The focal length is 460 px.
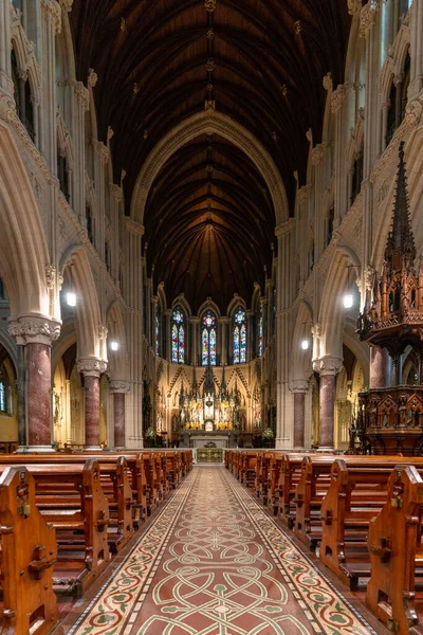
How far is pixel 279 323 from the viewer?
26281mm

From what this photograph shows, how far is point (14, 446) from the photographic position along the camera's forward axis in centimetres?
2180

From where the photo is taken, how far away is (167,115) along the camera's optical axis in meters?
25.8

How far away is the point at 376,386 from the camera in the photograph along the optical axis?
11.0 m

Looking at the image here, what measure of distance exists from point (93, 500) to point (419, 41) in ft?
34.0

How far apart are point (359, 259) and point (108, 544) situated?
1096 centimetres

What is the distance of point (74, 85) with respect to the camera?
1530 centimetres

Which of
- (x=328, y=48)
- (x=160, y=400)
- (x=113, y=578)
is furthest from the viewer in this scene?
(x=160, y=400)

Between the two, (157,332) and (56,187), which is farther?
(157,332)

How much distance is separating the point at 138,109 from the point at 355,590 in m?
24.0

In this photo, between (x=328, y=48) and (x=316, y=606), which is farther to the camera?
(x=328, y=48)

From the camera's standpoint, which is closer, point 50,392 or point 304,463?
point 304,463

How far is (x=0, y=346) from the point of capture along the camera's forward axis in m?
22.3

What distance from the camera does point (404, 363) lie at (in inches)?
753

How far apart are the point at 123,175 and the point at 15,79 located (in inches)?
503

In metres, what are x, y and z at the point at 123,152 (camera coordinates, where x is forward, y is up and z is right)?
(23.48, 8.44, -4.53)

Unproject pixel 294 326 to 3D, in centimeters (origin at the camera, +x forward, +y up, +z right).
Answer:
(2356, -46, 428)

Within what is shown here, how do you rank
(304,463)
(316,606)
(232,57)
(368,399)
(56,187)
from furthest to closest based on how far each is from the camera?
(232,57) → (56,187) → (368,399) → (304,463) → (316,606)

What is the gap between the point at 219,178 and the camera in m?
34.1

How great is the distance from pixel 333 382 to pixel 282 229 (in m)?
11.6

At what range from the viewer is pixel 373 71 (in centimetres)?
1275

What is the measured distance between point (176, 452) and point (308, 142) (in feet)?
52.3

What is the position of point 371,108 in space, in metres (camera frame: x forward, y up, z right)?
(12.48, 5.70, 4.37)
